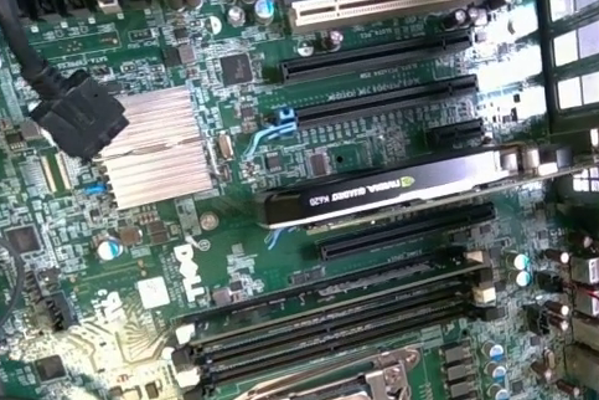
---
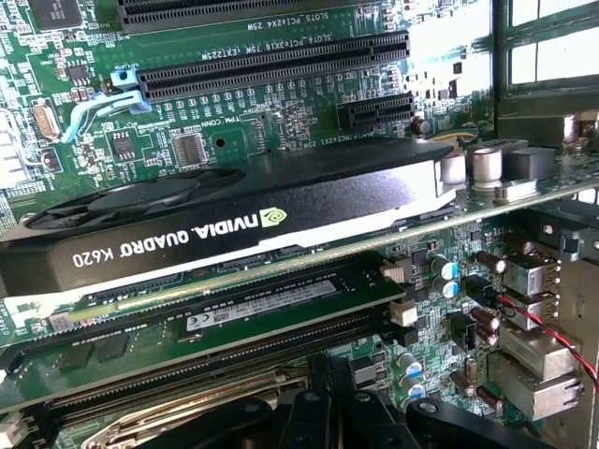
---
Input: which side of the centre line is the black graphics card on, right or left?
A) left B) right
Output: A
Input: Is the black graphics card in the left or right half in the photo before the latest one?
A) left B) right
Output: B
